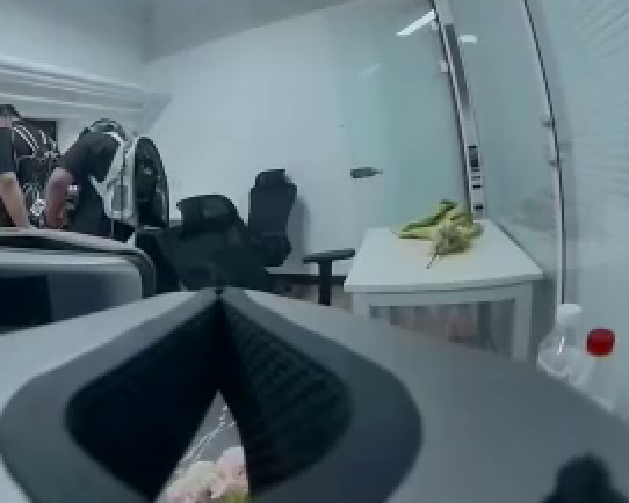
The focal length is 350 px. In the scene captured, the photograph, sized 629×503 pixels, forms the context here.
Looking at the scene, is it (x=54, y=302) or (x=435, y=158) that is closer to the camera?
(x=54, y=302)

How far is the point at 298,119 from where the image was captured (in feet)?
9.805

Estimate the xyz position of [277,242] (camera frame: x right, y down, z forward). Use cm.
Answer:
(-29.7, -6.9, 293.4)

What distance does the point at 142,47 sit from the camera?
3.163 meters

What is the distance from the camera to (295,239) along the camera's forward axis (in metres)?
3.293

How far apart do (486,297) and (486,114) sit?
871 mm

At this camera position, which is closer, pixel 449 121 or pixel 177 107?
pixel 449 121

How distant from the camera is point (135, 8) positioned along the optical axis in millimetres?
2936

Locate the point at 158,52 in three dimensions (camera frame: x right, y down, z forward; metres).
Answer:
(-1.686, -2.148, 3.166)

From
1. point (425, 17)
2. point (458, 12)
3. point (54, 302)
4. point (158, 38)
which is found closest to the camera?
point (54, 302)

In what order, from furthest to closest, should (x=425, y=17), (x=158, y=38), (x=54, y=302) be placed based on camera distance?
(x=158, y=38)
(x=425, y=17)
(x=54, y=302)

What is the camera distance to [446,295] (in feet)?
3.771

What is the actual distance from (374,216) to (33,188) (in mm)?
2498

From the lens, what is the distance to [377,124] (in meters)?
2.815

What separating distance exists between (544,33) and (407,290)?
812 millimetres

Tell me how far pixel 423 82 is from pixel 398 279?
82.27 inches

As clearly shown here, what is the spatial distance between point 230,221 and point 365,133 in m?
1.646

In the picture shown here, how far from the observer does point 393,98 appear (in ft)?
8.947

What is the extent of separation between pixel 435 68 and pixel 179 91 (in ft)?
8.299

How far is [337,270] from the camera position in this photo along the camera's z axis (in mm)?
3270

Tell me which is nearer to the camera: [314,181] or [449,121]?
[449,121]

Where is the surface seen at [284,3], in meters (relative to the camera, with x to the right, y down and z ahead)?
(-0.183, -2.286, 2.739)

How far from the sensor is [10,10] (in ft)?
5.490
